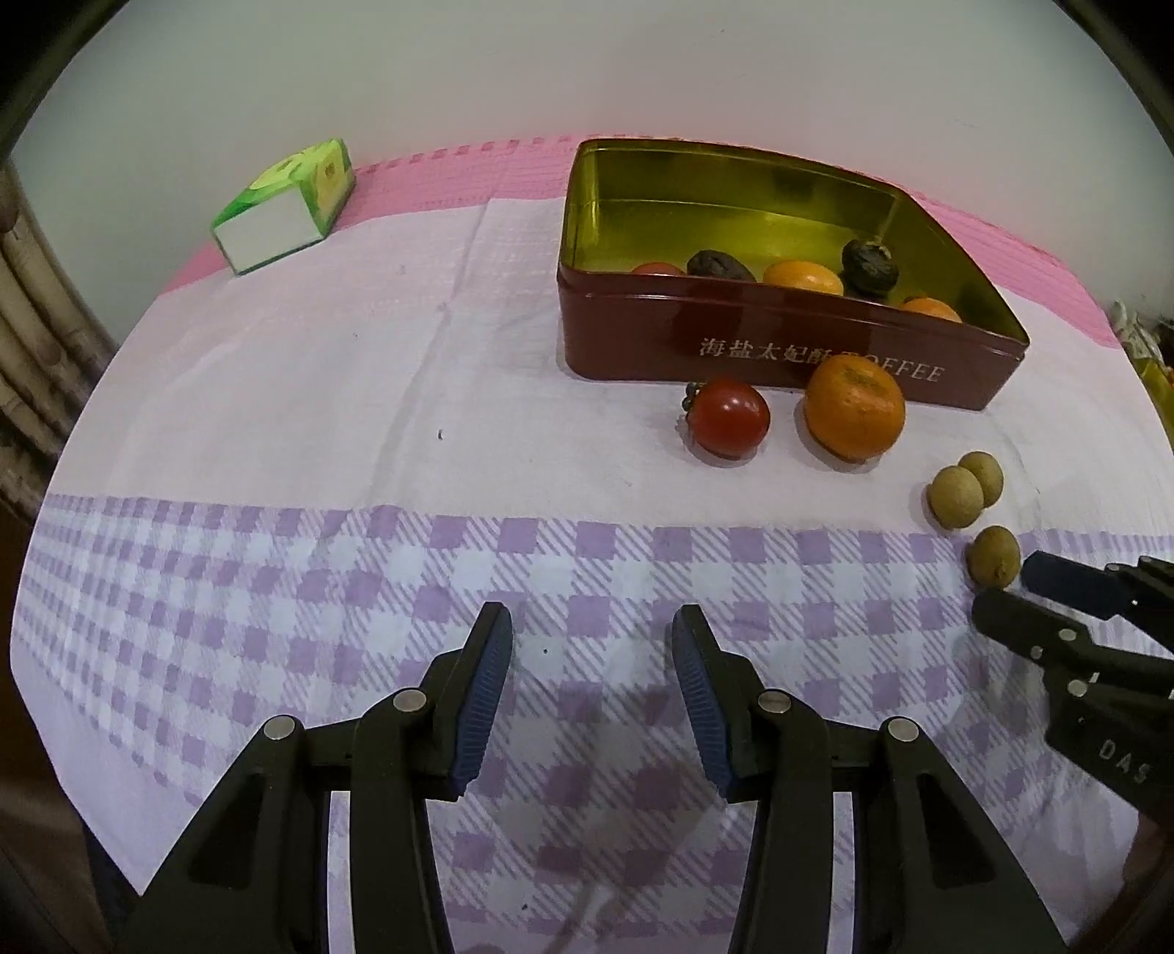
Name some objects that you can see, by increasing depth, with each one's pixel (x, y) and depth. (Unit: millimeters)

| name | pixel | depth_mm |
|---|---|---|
| orange tangerine | [853, 406] | 138 |
| red cherry tomato | [727, 417] | 145 |
| orange tangerine | [928, 306] | 156 |
| dark wrinkled fruit | [708, 263] | 168 |
| orange tangerine | [795, 274] | 172 |
| dark wrinkled fruit | [869, 268] | 199 |
| green tissue pack | [296, 203] | 238 |
| brown metal box | [630, 202] | 260 |

